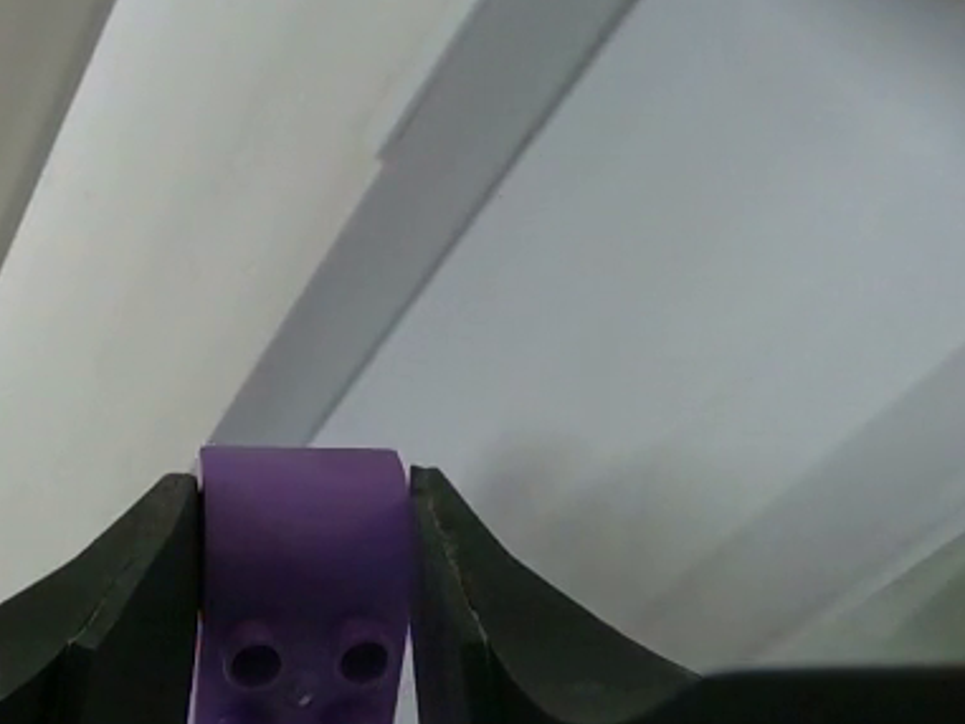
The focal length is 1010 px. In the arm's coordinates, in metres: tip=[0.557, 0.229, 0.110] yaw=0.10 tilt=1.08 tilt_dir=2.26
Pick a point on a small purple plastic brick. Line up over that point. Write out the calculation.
Small purple plastic brick: at (305, 527)
Going straight down, the gripper lands at: (572, 447)
Offset right in the image ≈ 0.012 m (measured parallel to the ground, though from here the point appears left of the landing spot)
Offset up in the image ≈ -0.001 m
Image right, in the arm's axes = (cos(yaw), sin(yaw)) = (cos(0.10), sin(0.10)) = (0.995, 0.100)
Image up, in the arm's axes = (-sin(yaw), cos(yaw)) = (-0.100, 0.995)
Move = offset right × image right + offset up × image up = 0.012 × (0.995, 0.100) + (-0.001) × (-0.100, 0.995) = (0.012, 0.000) m
Goal = tip + move = (0.557, 0.229) + (0.012, 0.000) = (0.569, 0.229) m
Distance to move = √(0.012² + 0.000²) = 0.012 m
Lined up already (within 0.02 m)? 0.012 < 0.02, so yes
